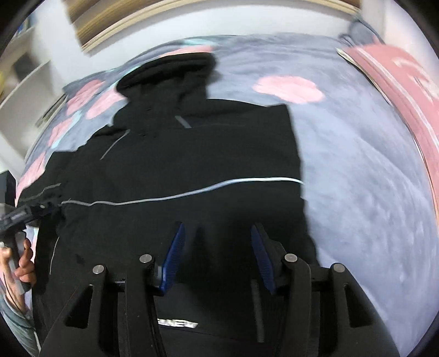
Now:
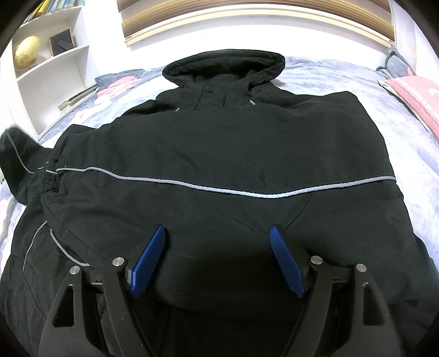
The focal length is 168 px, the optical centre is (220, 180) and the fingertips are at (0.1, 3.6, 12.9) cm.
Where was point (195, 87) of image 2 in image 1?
[141, 104]
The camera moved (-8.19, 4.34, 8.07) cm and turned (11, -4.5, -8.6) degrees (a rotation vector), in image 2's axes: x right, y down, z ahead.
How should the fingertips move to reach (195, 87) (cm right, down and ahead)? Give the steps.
Match in image 1: (141, 104)
Lens distortion: too large to triangulate
Depth: about 27.5 cm
Right of the camera: about -4.6 cm
Down from the camera: about -17.3 cm
Offset = (right, down, depth) - fingertips = (-4.6, -17.3, 27.5) - (0.1, 3.6, 12.9) = (-4.7, -20.9, 14.6) cm
Between the fingers? no
